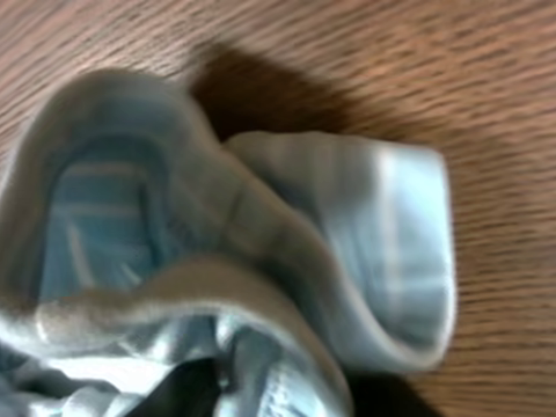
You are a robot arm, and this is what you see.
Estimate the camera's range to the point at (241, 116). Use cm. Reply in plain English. In this image, the depth of the point at (241, 116) is roughly 8.3cm.
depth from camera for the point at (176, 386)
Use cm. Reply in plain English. The point at (176, 386) sits 6.4cm from the camera.
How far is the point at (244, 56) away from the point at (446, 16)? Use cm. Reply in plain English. The vector from the point at (244, 56) to the point at (446, 16) has a length of 3.9cm.
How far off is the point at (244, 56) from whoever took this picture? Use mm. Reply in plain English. The camera sees the point at (244, 56) at a depth of 78mm.
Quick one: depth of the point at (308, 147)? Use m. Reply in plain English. From the lens, the point at (308, 147) is about 0.075m away.
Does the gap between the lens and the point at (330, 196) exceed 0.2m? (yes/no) No.
